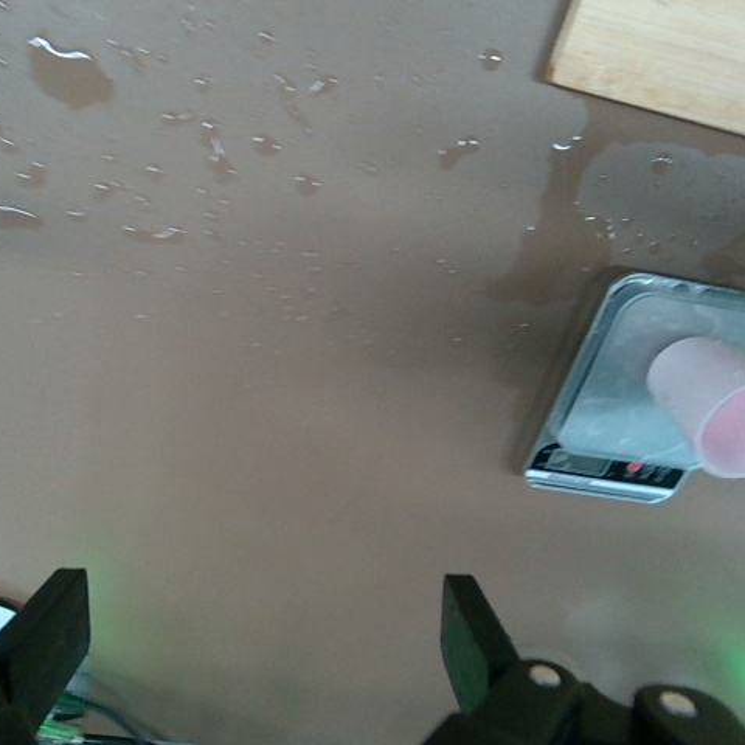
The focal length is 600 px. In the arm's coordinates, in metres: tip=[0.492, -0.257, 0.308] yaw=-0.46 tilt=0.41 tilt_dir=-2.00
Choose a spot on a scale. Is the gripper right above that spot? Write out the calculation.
Scale: pixel (607, 443)
Spot straight below the gripper: (282, 258)
Error right in the picture ≈ 0.261 m
Error up in the picture ≈ -0.149 m
Picture right, in the arm's axes = (cos(yaw), sin(yaw)) = (cos(-0.46), sin(-0.46)) = (0.896, -0.444)
Picture up, in the arm's axes = (-sin(yaw), cos(yaw)) = (0.444, 0.896)
Move = error right * picture right + error up * picture up = 0.261 * (0.896, -0.444) + (-0.149) * (0.444, 0.896) = (0.168, -0.249) m
New position = tip + move = (0.492, -0.257) + (0.168, -0.249) = (0.660, -0.506) m
Distance to move = sqrt(0.168^2 + (-0.249)^2) = 0.300 m
Lined up (within 0.02 m)? 0.300 >= 0.02, so no
